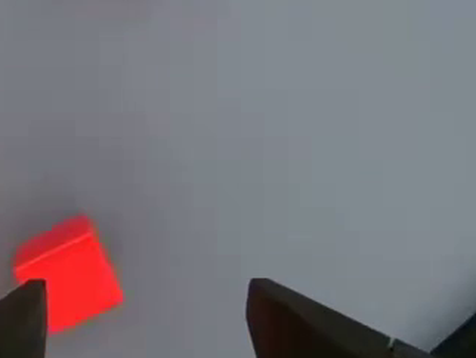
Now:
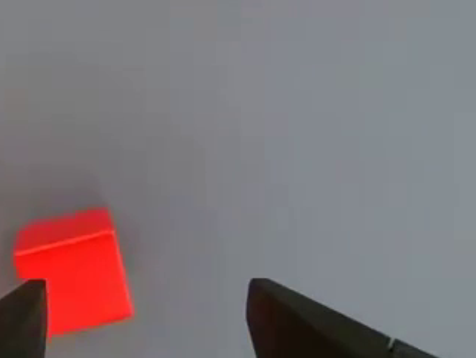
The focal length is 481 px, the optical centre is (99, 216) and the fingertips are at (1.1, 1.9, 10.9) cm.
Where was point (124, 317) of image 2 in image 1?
[116, 305]
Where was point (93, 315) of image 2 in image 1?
[88, 307]
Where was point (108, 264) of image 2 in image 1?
[96, 261]
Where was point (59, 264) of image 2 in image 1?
[52, 269]
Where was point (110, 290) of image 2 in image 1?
[101, 283]
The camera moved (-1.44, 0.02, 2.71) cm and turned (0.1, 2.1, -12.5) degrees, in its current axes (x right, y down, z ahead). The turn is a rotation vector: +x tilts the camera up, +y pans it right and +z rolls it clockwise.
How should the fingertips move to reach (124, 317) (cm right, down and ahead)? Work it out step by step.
In image 1: (116, 305)
Lens distortion: small
Corrected for the turn = (116, 305) rotated by (-0.1, -2.1, 12.5) degrees = (79, 306)
Parallax in x = 79 - 124 = -45 px
Pixels from centre = 79 - 99 = -20 px
Depth = (focal length · move right - pixels from centre · move ahead) / parallax = (481 · (-1.44) - (-20) · 2.71) / (-45) = (-692.64 - (-54.2)) / (-45) = -638.44 / (-45) = 14.2 cm
Right of the camera = (x - centre x) · depth / focal length = (124 - 99) · 14.2 / 481 = 0.7 cm
Down from the camera = (y - centre y) · depth / focal length = (317 - 216) · 14.2 / 481 = 3.0 cm
From the fingertips = (right, down, depth) - fingertips = (0.7, 3.0, 14.2) - (1.1, 1.9, 10.9) = (-0.4, 1.1, 3.3) cm
Would the fingertips close on that exact spot? no
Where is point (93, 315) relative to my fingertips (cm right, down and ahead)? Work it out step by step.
In image 1: (88, 307)
Lens distortion: small
Corrected for the turn = (88, 307) rotated by (-0.1, -2.1, 12.5) degrees = (51, 302)
Parallax in x = 51 - 93 = -42 px
Pixels from centre = 51 - 99 = -48 px
Depth = (focal length · move right - pixels from centre · move ahead) / parallax = (481 · (-1.44) - (-48) · 2.71) / (-42) = (-692.64 - (-130.08)) / (-42) = -562.56 / (-42) = 13.4 cm
Right of the camera = (x - centre x) · depth / focal length = (93 - 99) · 13.4 / 481 = -0.2 cm
Down from the camera = (y - centre y) · depth / focal length = (315 - 216) · 13.4 / 481 = 2.8 cm
From the fingertips = (right, down, depth) - fingertips = (-0.2, 2.8, 13.4) - (1.1, 1.9, 10.9) = (-1.3, 0.9, 2.5) cm
Would the fingertips close on that exact spot? no
